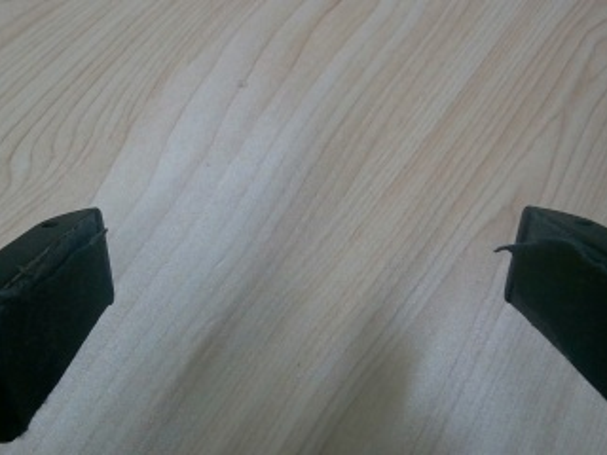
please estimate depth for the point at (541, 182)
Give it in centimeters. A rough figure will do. 16 centimeters
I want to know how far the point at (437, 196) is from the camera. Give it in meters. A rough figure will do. 0.15 meters
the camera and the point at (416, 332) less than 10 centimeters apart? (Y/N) N
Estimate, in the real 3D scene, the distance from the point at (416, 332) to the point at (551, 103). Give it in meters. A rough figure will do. 0.11 meters
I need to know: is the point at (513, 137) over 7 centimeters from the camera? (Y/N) Y
